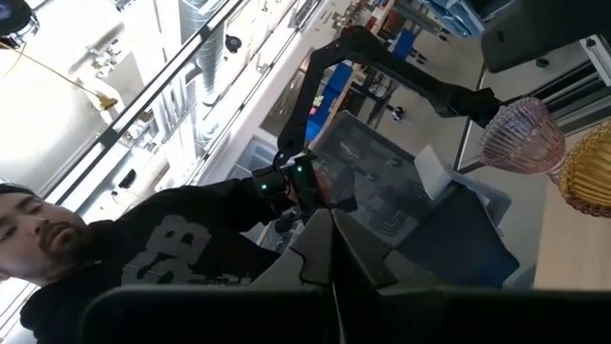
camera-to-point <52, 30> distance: 2.23 m
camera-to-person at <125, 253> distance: 0.57 m
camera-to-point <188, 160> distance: 4.70 m
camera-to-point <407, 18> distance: 4.44 m
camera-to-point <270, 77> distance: 5.21 m
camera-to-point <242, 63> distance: 4.74 m
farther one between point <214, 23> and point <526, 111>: point <214, 23>
